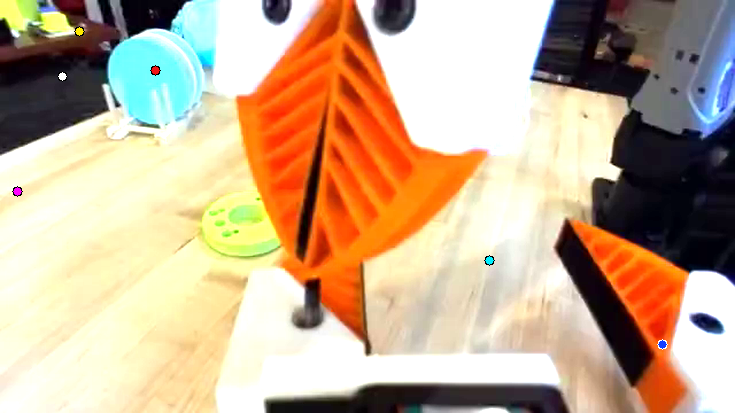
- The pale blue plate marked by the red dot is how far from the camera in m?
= 0.571
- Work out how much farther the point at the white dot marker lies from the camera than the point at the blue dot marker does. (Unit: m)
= 2.706
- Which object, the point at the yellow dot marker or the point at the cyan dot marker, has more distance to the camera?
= point at the yellow dot marker
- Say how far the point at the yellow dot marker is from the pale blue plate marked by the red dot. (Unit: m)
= 1.138
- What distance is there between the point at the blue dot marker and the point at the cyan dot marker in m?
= 0.288
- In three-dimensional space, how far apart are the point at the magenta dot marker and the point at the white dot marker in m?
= 3.033
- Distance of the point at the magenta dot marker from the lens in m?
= 0.472
